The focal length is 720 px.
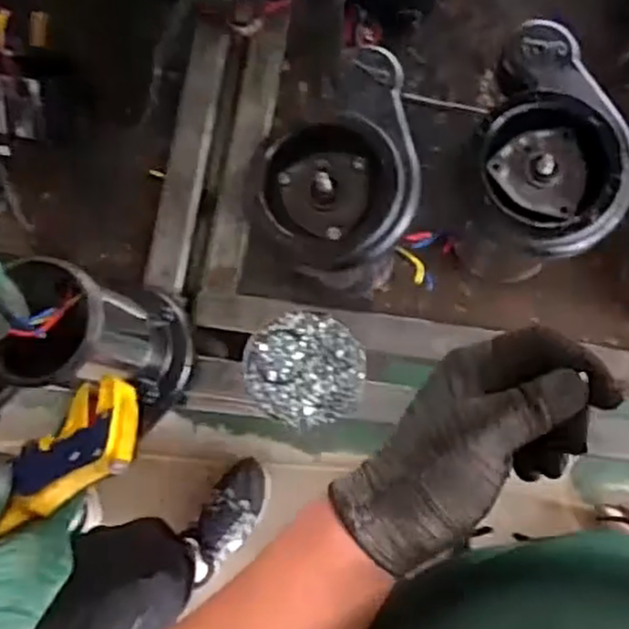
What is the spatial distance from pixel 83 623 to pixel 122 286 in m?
0.310

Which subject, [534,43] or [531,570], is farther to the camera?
[534,43]

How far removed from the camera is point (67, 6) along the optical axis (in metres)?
0.690

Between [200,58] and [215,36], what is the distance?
0.092 feet

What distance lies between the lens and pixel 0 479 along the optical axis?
0.439 meters

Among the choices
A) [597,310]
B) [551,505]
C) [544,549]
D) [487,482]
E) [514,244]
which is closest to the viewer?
[487,482]

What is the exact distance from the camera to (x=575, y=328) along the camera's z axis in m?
0.657

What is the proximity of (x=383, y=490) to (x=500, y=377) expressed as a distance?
0.083 metres

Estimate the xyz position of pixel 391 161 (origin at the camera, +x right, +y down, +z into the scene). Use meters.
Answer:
(0.055, -0.107, 0.502)

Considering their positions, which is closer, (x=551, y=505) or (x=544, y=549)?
(x=544, y=549)

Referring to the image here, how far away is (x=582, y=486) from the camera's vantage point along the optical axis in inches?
54.55

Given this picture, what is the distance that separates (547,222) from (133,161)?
42.1cm

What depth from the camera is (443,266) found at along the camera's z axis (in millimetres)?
669

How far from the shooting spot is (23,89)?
676mm

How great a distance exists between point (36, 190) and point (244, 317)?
0.771 ft

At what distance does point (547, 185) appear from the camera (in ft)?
1.636

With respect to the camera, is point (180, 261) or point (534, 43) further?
point (180, 261)

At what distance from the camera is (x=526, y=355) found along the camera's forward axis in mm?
367

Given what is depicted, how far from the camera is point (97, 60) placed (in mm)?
693

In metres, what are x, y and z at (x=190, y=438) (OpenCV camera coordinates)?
(-0.233, 0.235, 1.383)

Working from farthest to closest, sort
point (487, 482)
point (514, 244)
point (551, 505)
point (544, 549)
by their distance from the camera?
point (551, 505) → point (514, 244) → point (544, 549) → point (487, 482)

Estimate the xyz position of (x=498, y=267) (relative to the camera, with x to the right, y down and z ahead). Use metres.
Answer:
(0.173, -0.044, 0.668)

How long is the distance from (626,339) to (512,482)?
0.766 meters
